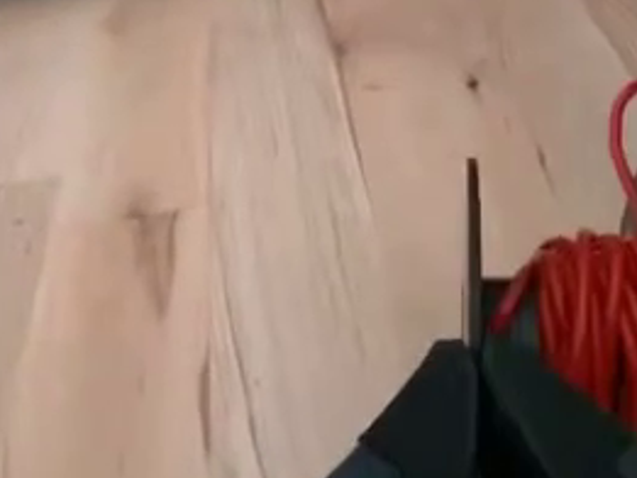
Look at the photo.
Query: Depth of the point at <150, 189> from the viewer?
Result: Approx. 23.2 cm.
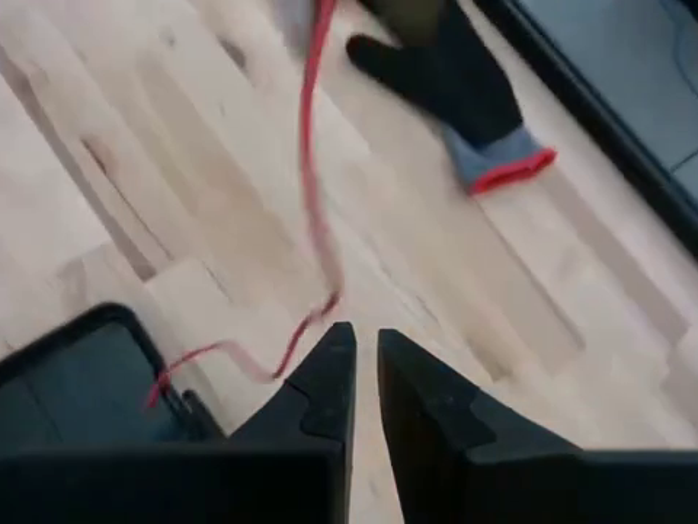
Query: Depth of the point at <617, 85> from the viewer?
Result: Approx. 168.7 cm.
